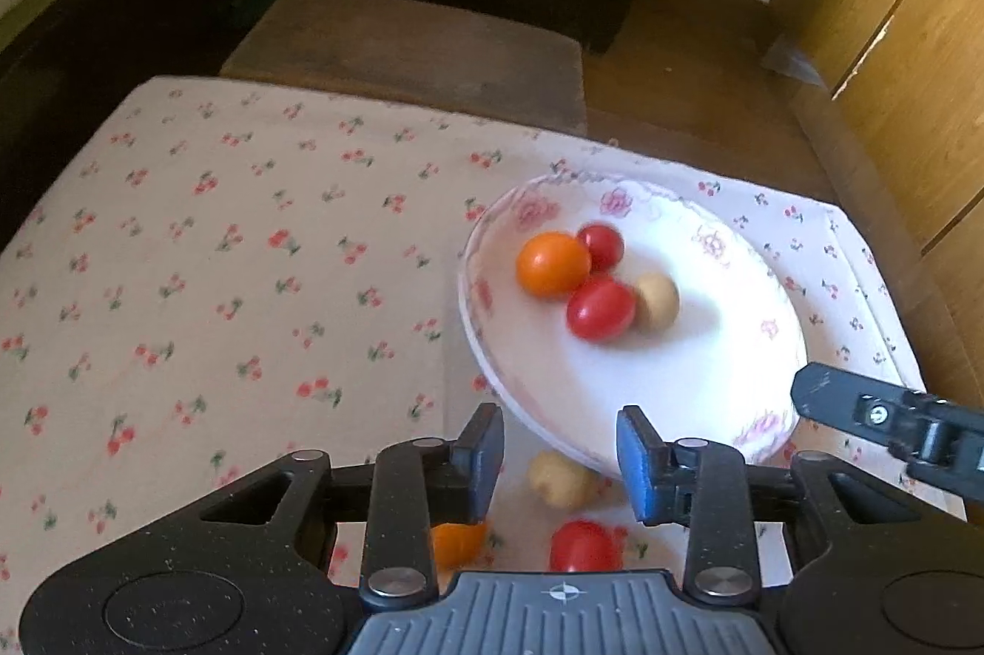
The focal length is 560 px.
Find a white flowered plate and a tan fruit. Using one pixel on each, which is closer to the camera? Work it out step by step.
White flowered plate: at (715, 379), depth ≈ 28.7 cm
Tan fruit: at (567, 486), depth ≈ 21.2 cm
Comparison: 21.2 < 28.7
Closer to the camera: tan fruit
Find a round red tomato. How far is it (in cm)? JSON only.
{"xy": [584, 546], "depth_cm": 19.6}
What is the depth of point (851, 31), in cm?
94.5
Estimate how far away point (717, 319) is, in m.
0.312
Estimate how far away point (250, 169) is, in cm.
28.0
